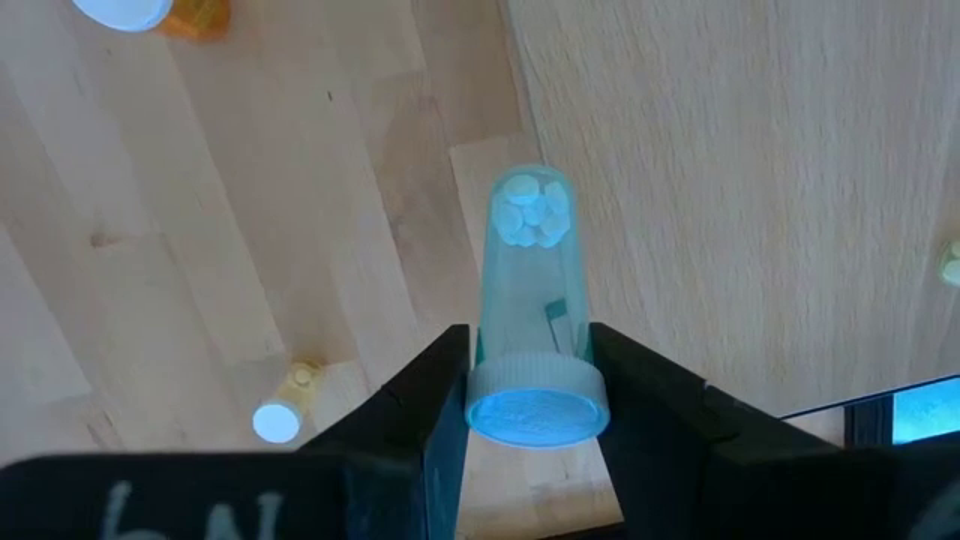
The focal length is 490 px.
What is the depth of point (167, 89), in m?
0.282
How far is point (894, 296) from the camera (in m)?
0.172
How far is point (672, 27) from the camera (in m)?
0.145
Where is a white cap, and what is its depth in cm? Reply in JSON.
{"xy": [537, 390], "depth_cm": 8.0}
